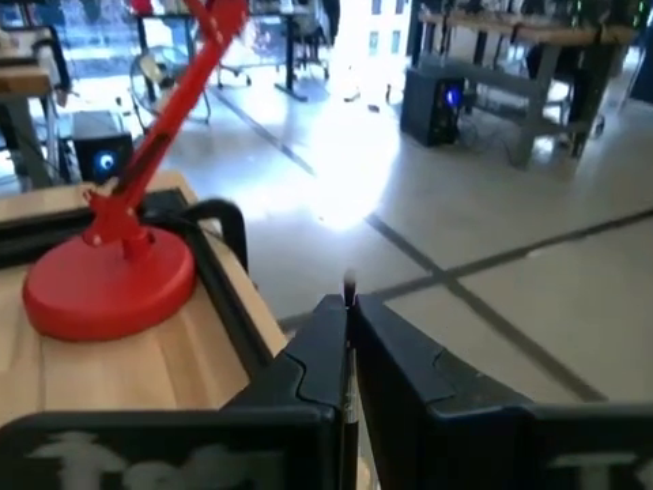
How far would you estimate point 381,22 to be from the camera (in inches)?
177.79

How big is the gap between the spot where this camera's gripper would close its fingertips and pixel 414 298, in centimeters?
170.5

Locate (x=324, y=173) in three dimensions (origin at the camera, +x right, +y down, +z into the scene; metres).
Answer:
(-0.015, -0.449, 2.785)

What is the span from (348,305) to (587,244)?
7.895ft

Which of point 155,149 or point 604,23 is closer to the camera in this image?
point 155,149

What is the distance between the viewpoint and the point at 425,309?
171.5cm

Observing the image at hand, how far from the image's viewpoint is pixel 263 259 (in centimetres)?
197.0

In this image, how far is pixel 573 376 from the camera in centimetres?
145.7

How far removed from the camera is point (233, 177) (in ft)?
8.80

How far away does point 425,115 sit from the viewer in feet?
10.39

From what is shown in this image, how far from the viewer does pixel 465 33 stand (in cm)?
338.7

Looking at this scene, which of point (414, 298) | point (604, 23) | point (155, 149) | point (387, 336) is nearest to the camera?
point (387, 336)

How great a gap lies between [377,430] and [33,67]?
1.55 meters

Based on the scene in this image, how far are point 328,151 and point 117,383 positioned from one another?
2.90 metres

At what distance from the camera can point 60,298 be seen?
356 millimetres

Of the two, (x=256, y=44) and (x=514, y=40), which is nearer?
(x=514, y=40)

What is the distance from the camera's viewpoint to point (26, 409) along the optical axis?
0.30 m

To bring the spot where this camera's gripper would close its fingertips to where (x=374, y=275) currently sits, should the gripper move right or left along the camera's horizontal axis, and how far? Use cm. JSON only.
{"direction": "right", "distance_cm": 19.5}

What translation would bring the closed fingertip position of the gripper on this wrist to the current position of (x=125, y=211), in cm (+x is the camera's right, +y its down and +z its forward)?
(-18.1, -4.6, 26.9)

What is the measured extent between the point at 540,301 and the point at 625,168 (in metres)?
1.85

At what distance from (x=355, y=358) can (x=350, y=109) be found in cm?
407.3

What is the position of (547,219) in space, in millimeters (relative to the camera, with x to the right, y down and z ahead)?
(1166, -134, 2365)

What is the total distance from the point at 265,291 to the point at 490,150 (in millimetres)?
2215

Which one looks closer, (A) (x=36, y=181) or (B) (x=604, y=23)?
(A) (x=36, y=181)

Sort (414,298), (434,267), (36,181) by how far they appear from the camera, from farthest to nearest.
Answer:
(434,267) > (414,298) > (36,181)

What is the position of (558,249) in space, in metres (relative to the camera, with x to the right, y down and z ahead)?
(1.094, 0.022, 2.115)

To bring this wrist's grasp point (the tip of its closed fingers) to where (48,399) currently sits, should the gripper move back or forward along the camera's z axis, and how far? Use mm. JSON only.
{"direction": "forward", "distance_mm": 193}
